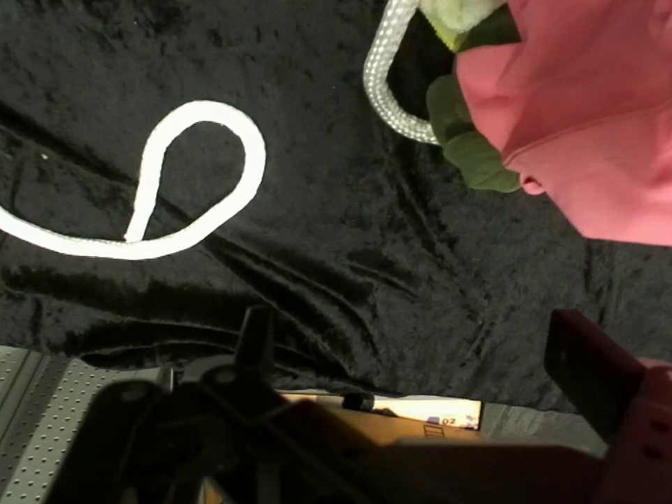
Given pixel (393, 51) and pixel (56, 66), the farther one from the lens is pixel (56, 66).
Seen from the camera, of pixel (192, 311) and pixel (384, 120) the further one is pixel (192, 311).
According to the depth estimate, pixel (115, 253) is 39.4 cm from the camera.
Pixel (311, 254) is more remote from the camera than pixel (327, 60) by 7.1 cm.
